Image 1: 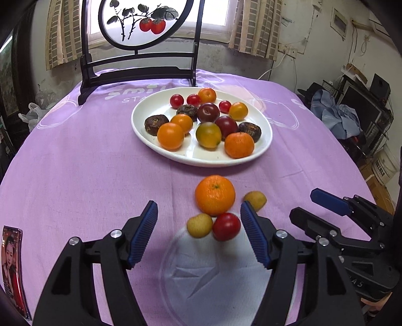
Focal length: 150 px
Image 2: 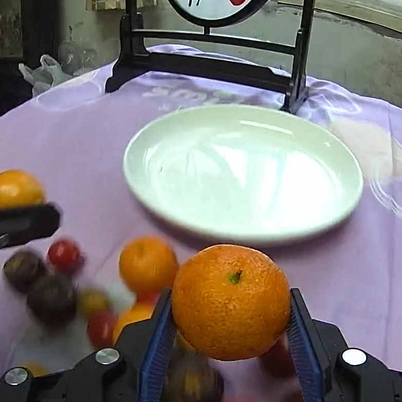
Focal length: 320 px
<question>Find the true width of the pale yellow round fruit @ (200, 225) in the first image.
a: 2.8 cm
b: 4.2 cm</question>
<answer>a</answer>
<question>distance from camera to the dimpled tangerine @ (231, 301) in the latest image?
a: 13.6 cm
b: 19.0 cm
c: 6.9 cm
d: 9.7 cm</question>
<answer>d</answer>
